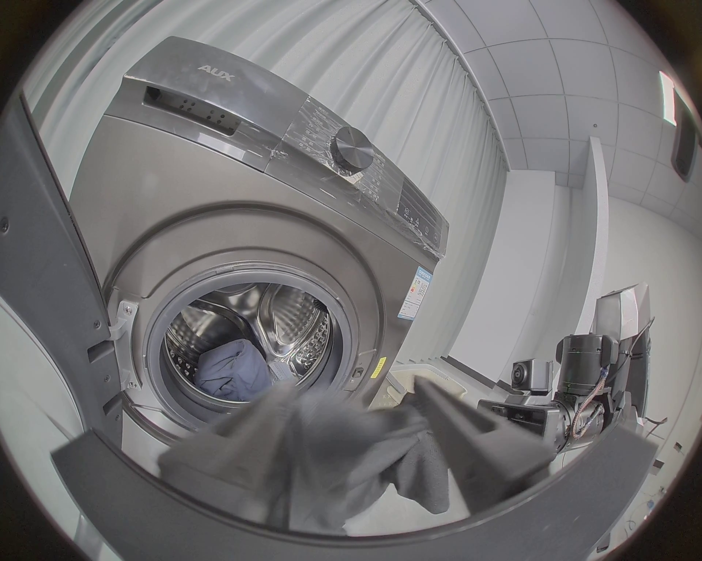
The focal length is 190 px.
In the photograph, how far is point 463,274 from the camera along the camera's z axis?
1.774 metres

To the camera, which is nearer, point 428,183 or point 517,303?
point 428,183

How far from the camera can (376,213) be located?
0.264 metres

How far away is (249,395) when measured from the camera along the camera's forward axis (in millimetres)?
347

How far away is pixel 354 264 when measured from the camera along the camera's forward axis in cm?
28.4

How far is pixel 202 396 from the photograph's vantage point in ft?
0.853

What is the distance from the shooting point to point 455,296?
5.899ft

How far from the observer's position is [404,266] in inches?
13.21

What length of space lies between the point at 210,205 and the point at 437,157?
4.715 ft

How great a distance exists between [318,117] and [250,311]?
47.7 cm

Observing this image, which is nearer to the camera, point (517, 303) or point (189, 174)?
point (189, 174)

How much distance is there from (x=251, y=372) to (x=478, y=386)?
233.5cm

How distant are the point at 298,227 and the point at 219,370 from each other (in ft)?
1.343

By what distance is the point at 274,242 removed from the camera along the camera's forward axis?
0.216m

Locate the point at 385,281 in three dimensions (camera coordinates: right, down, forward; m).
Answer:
(0.060, 0.002, 0.320)

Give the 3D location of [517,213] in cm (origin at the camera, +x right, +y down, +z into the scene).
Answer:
(217.6, -86.6, 187.8)

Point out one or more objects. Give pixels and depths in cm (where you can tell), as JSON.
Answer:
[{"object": "blue garment", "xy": [233, 369], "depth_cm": 37.3}, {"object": "grey garment", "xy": [330, 452]}, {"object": "drum", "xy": [293, 321], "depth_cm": 58.6}]

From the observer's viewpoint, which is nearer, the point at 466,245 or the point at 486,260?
the point at 466,245
